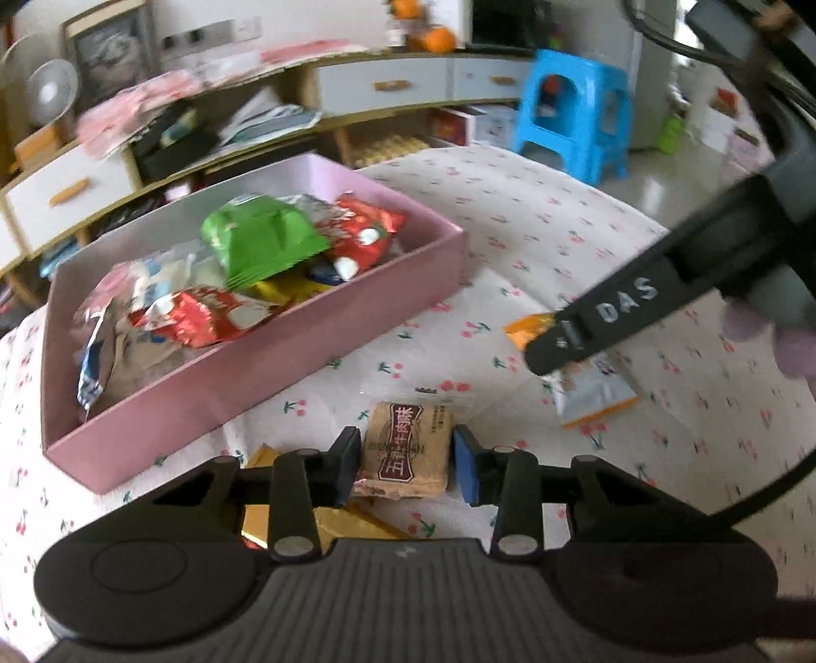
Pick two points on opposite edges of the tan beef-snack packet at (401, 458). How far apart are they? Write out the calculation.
True size ≈ 3.8 cm
Edges: (398, 499), (407, 403)
Size in the image = √((407 − 398)² + (499 − 403)²) = 96 px
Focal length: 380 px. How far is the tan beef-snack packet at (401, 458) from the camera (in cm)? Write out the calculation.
Depth = focal length × true size ÷ size in the image = 380 × 3.8 ÷ 96 = 15.0 cm
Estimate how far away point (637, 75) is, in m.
1.168
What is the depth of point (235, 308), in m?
0.156
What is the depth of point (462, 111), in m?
1.181
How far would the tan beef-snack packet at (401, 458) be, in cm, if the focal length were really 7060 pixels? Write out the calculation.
Depth = focal length × true size ÷ size in the image = 7060 × 3.8 ÷ 96 = 279.5 cm
